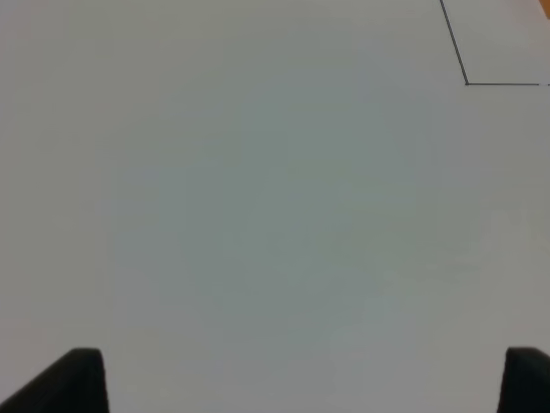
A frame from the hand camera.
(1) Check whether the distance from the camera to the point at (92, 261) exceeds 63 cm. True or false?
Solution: False.
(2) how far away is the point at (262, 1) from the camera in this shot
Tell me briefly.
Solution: The point at (262, 1) sits about 54.8 cm away.
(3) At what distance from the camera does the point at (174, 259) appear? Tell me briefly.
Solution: Around 38.2 cm.
